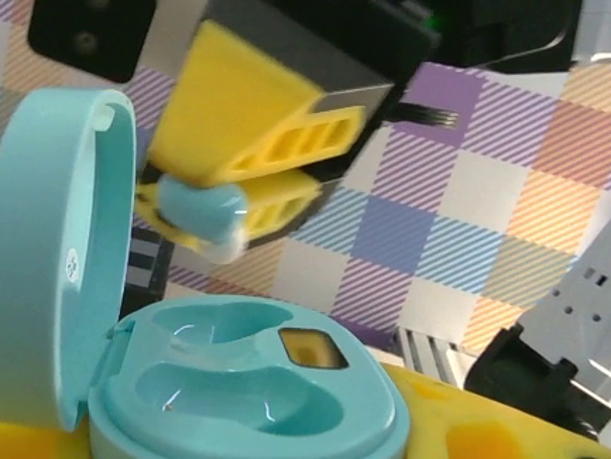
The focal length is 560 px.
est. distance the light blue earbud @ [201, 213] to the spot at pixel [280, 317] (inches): 1.5
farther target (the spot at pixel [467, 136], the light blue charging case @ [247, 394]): spot at pixel [467, 136]
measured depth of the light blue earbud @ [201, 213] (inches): 4.9
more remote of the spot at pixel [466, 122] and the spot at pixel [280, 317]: spot at pixel [466, 122]
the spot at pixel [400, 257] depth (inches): 29.6
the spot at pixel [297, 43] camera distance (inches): 5.5
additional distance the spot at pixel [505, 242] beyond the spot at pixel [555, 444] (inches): 26.3
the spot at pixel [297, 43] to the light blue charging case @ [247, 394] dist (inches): 3.8
